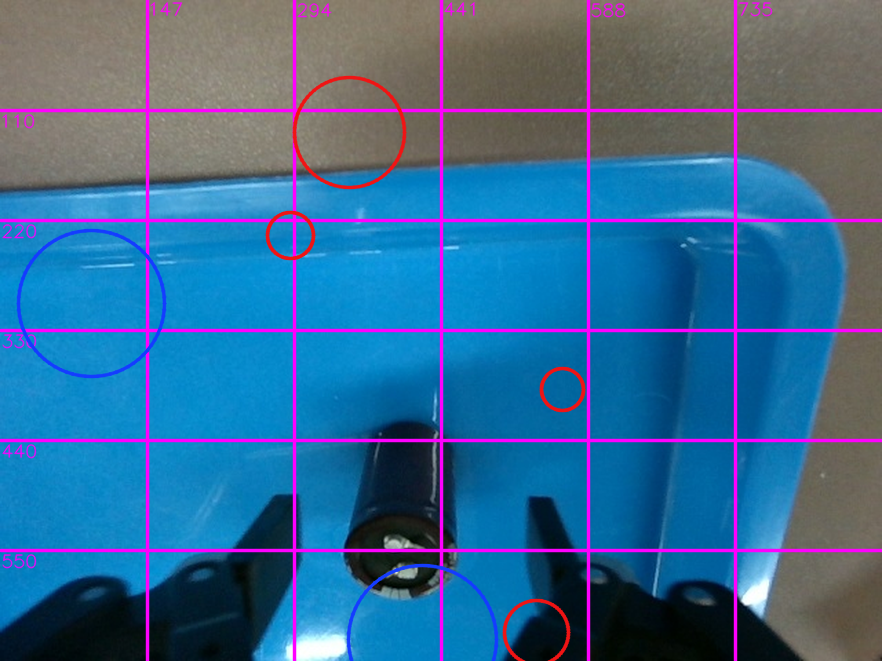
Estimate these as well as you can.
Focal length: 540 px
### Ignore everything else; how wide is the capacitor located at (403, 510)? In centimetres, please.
2.7 cm

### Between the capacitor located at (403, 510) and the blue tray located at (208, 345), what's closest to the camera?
the capacitor

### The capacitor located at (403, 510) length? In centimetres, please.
5.1 cm

